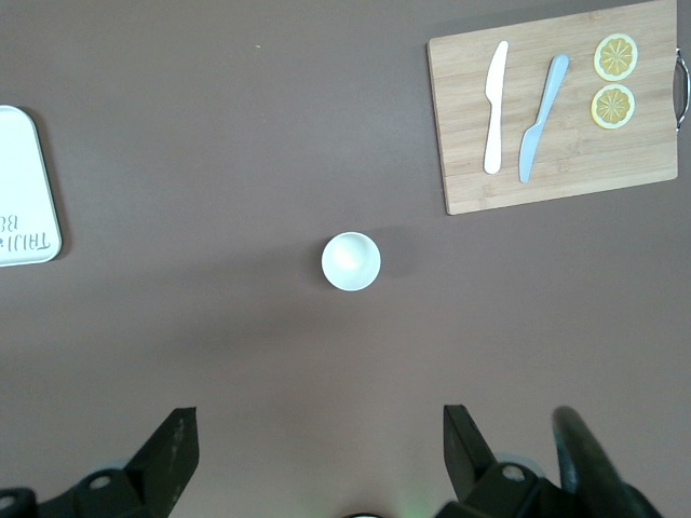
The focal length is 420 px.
Q: is the white cup down or up from the wooden cutting board seen at (581, 159) in the photo? one word answer
A: Down.
Q: left or right: which way does the wooden cutting board seen at (581, 159) go to reach the white cup?
A: Left.
Q: Given a maximum jaw aperture of 3 cm, is the white cup too wide to be grasped between the jaws?
A: Yes.
